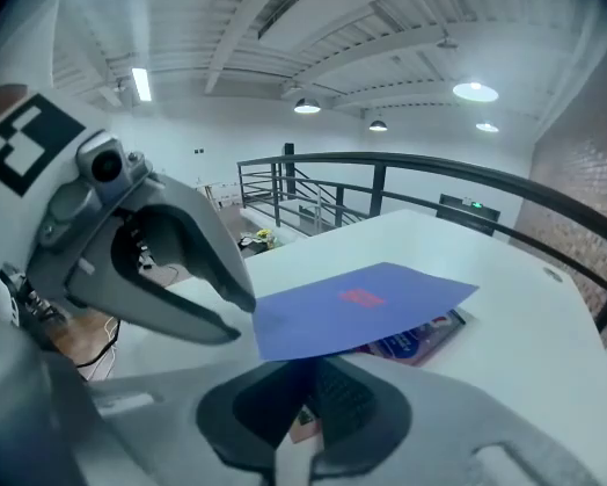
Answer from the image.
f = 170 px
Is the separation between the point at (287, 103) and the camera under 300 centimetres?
No.
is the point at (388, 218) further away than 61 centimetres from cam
No.
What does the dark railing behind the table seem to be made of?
Black-painted metal
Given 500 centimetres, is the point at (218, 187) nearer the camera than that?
Yes.
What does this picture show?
It shows two robot grippers at a white table with a blue-purple sheet lying over a colorful printed item, in a white-walled room with a dark railing and hanging lamps.
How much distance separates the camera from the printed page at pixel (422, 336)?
15 centimetres.
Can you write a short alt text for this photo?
Robot grippers reach over a white table holding a blue-purple sheet, with a black railing behind it.
